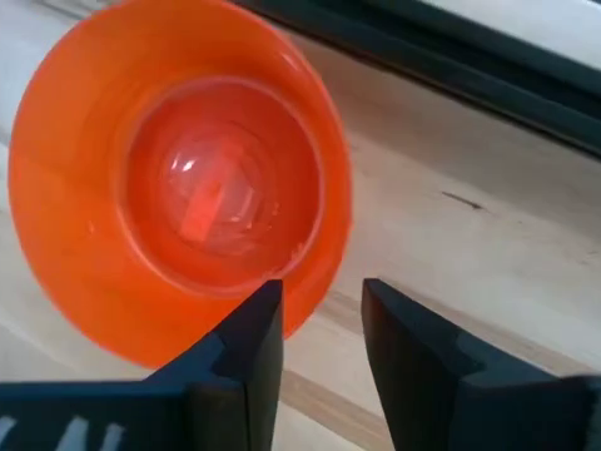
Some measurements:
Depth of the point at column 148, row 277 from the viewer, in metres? 0.160m
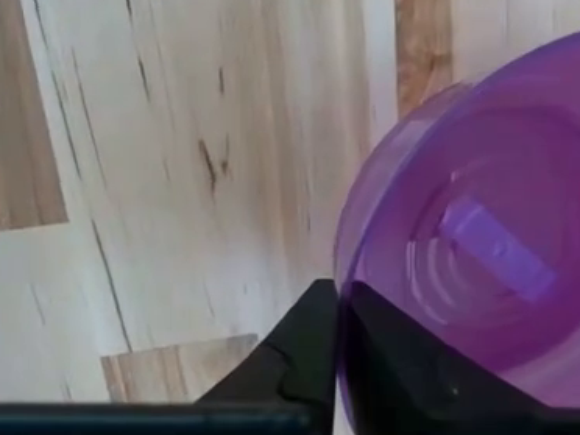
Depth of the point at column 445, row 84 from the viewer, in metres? 0.141m
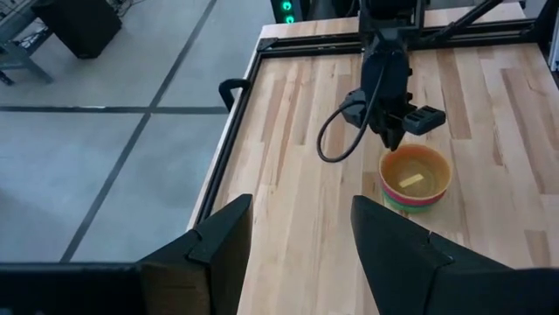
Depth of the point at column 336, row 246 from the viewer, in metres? 0.540m
